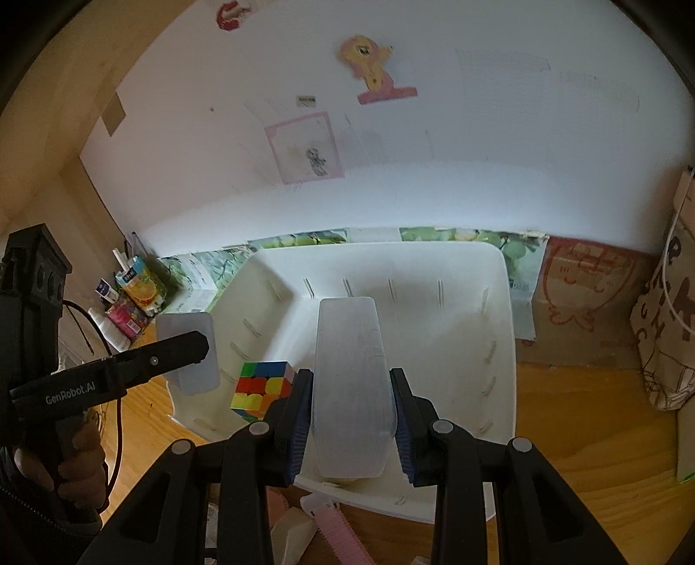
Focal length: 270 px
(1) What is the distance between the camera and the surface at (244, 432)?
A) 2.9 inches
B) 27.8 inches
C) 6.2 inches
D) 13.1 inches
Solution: A
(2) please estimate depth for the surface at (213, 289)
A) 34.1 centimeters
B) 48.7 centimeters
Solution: B
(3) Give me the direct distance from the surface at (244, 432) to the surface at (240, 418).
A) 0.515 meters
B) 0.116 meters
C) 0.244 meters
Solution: C
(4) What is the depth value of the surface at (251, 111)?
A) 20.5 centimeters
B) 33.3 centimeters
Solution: A
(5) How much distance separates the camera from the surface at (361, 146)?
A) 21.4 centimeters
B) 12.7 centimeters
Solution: A
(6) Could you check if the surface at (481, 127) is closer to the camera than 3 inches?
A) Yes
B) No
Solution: B
